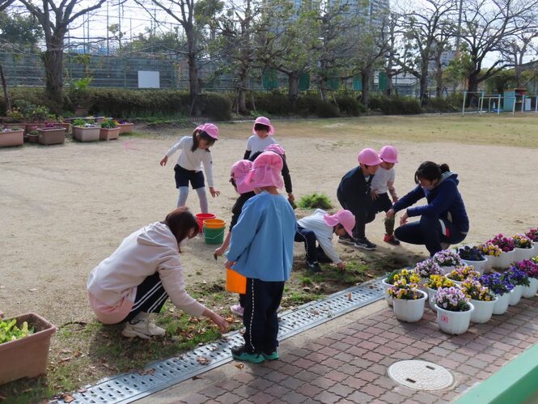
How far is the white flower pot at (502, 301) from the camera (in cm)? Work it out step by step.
Opposite edges: (504, 293), (499, 315)
Real size ≈ 17.5 cm
Size in pixels = √((504 − 499)² + (315 − 293)²) = 23 px
Focal length ≈ 560 px
Depth = focal length × real size ÷ size in pixels = 560 × 17.5 ÷ 23 = 426.1 cm
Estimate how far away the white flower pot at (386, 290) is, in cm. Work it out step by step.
Opposite edges: (386, 277), (391, 307)
Real size ≈ 24.1 cm
Size in pixels = √((391 − 386)² + (307 − 277)²) = 30 px
Depth = focal length × real size ÷ size in pixels = 560 × 24.1 ÷ 30 = 449.9 cm
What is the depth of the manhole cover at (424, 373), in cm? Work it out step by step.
Opposite edges: (387, 373), (454, 377)
Real size ≈ 40.4 cm
Size in pixels = √((454 − 387)² + (377 − 373)²) = 67 px
Depth = focal length × real size ÷ size in pixels = 560 × 40.4 ÷ 67 = 337.7 cm
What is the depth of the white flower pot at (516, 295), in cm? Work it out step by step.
Opposite edges: (517, 285), (514, 305)
Real size ≈ 16.4 cm
Size in pixels = √((517 − 514)² + (305 − 285)²) = 20 px
Depth = focal length × real size ÷ size in pixels = 560 × 16.4 ÷ 20 = 459.2 cm
